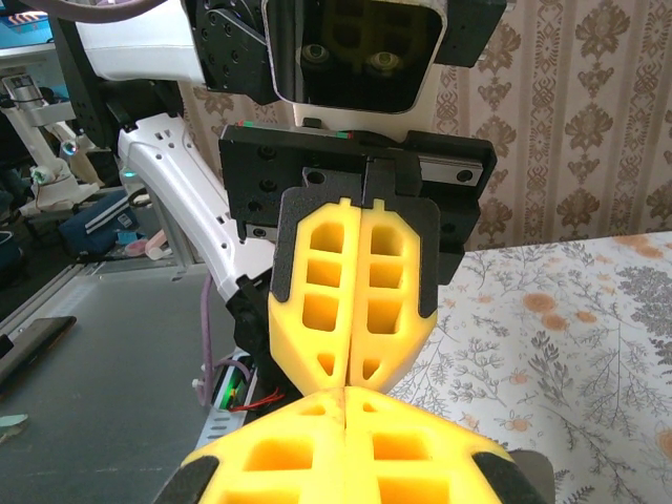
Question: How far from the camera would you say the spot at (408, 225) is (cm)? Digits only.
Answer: 13.1

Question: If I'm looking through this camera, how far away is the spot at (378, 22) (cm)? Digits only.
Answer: 10.2

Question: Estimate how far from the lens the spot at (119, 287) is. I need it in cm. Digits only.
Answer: 74.4

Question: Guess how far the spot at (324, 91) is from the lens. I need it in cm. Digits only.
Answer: 13.1

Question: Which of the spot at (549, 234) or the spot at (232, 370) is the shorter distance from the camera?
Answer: spot at (232, 370)

